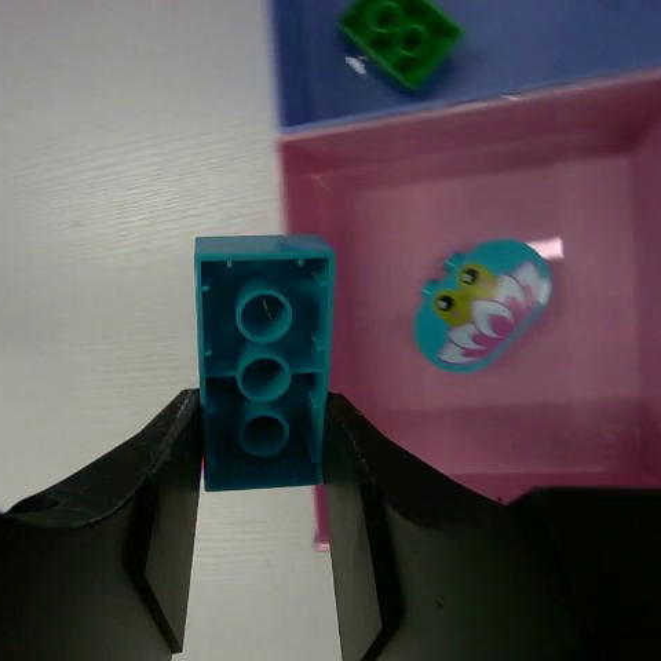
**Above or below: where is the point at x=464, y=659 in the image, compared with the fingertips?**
Below.

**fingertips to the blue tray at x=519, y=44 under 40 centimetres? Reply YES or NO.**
YES.

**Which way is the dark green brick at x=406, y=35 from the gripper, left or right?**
right

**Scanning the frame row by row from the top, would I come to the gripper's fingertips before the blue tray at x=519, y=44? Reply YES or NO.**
NO.

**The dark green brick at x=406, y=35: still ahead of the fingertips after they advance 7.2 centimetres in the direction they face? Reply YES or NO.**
YES.

